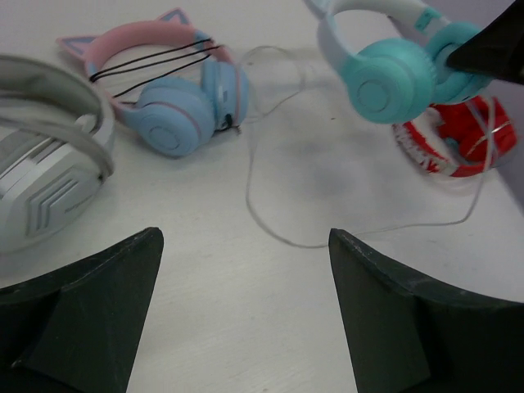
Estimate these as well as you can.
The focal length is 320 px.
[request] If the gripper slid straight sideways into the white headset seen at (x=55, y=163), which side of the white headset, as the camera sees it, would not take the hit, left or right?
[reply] left
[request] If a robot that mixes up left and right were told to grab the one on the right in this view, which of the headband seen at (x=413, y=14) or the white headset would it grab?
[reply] the white headset
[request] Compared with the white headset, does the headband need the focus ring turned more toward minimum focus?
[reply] no
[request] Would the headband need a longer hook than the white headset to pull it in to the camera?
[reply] yes
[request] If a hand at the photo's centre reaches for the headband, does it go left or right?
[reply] right
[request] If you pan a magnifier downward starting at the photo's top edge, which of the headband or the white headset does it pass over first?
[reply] the headband
